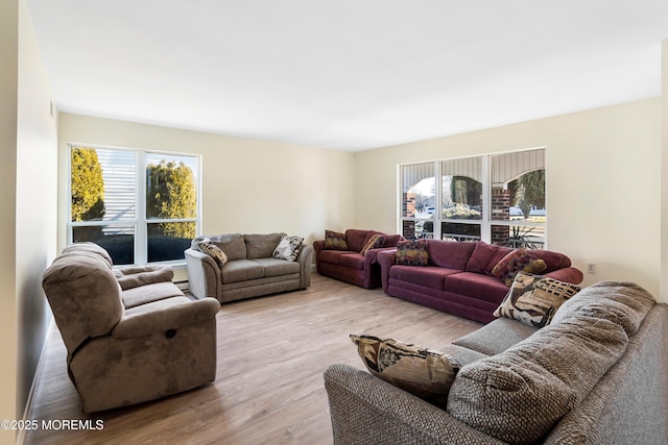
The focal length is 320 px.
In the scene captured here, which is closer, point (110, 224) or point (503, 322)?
point (503, 322)

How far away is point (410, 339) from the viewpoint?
3104 millimetres

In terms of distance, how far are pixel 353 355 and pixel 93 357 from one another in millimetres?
1836

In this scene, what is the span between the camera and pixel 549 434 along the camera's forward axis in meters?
0.81

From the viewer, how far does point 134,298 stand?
9.14 ft

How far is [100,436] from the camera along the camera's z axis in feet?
5.89

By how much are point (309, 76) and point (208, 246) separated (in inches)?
104

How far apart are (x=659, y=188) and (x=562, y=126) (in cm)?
120

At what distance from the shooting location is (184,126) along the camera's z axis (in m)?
4.62

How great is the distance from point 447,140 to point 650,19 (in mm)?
3209

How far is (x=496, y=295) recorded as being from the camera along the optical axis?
3.36 metres

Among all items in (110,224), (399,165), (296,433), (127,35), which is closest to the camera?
(296,433)

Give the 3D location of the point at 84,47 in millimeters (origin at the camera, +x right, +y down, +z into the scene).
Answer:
(-1847, -1296, 2355)

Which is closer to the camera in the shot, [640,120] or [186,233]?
[640,120]

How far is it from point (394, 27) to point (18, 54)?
2.12 metres

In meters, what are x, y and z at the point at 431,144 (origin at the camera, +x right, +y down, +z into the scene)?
(1.66, -1.33, 5.43)

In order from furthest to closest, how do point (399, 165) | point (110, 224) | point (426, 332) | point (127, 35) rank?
1. point (399, 165)
2. point (110, 224)
3. point (426, 332)
4. point (127, 35)

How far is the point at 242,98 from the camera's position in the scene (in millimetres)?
3430

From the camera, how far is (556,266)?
11.5 ft

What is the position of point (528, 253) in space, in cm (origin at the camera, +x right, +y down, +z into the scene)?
(218, 35, 356)

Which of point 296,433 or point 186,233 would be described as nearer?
point 296,433

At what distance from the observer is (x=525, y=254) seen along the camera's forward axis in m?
3.55

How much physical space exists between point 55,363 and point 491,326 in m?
3.46
